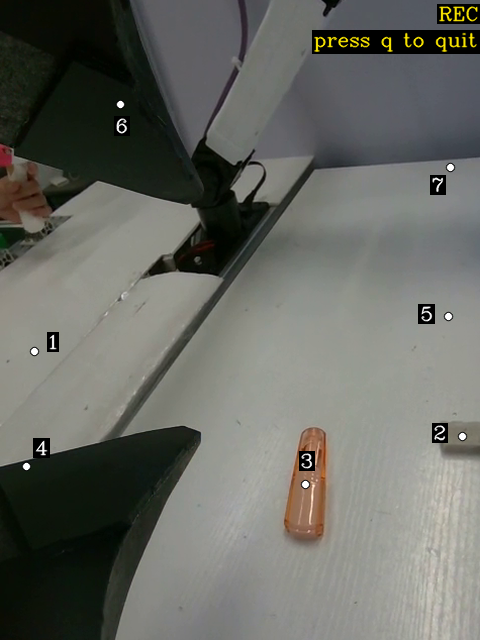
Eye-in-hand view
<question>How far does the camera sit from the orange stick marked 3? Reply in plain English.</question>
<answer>It's 28.6 cm away.</answer>
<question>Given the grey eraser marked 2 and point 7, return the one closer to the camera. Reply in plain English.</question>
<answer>Going with the grey eraser marked 2.</answer>
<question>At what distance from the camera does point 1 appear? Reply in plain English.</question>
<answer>Maybe 53.2 cm.</answer>
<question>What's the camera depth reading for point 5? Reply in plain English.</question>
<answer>Somewhere near 38.8 cm.</answer>
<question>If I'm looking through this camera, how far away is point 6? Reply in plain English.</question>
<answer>The camera is 8.8 cm from point 6.</answer>
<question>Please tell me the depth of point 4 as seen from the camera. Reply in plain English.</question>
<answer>Its depth is about 10.7 cm.</answer>
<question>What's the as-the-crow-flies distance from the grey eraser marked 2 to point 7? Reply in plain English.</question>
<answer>Estimated: 50.0 cm.</answer>
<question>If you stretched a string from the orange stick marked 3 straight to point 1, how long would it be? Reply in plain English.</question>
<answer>Best guess: 41.4 cm.</answer>
